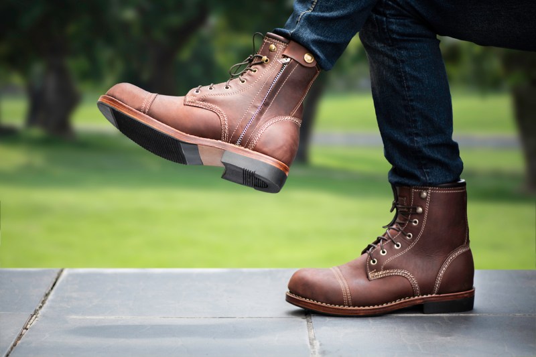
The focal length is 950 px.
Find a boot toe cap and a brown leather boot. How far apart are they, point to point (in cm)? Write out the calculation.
Boot toe cap: pixel (317, 286), depth ≈ 150.3 cm
Brown leather boot: pixel (226, 116), depth ≈ 150.1 cm
Difference across the image ≈ 30.4 cm
Depth difference = 150.3 - 150.1 = 0.2 cm
Distance = √(difference across the image² + depth difference²) = √(30.4² + 0.2²) = 30.4 cm
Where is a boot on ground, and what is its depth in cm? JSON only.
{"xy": [401, 262], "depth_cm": 153.5}
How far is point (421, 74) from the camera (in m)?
1.500
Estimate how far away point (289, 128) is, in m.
1.506
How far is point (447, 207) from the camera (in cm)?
152.8
